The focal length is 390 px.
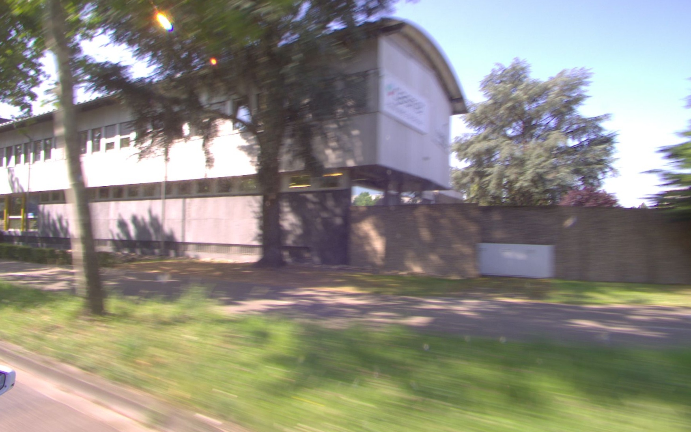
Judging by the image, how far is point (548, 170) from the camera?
106 ft

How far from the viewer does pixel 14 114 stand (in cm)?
1441

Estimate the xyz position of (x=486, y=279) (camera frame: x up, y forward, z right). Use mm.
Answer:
(-2072, 12887, 4783)

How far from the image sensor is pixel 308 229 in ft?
53.1

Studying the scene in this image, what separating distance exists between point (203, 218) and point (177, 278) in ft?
27.2

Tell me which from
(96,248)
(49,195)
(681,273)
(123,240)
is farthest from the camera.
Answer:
(49,195)

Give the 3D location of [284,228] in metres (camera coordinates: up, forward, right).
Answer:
(-0.53, 16.89, -2.64)

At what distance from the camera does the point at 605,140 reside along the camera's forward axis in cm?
3588

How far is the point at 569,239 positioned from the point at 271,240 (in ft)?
33.1

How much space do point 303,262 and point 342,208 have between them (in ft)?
9.29

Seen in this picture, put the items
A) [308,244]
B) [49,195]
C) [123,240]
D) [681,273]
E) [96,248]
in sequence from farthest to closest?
[49,195] > [123,240] > [308,244] > [681,273] > [96,248]

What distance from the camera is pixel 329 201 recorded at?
51.6 ft

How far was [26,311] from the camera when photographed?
6.54m

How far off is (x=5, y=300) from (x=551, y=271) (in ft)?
46.2

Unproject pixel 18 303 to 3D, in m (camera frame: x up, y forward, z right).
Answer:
(-1.46, 6.91, -5.68)

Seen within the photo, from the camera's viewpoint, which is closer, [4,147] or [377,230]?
[377,230]

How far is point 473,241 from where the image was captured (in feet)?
41.9

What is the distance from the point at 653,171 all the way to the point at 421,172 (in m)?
8.40

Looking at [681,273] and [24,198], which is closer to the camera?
[681,273]

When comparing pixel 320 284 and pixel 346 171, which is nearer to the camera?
pixel 320 284

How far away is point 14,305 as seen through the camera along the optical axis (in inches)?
265

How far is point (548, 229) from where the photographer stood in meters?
12.8

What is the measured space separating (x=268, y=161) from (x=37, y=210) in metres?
27.8
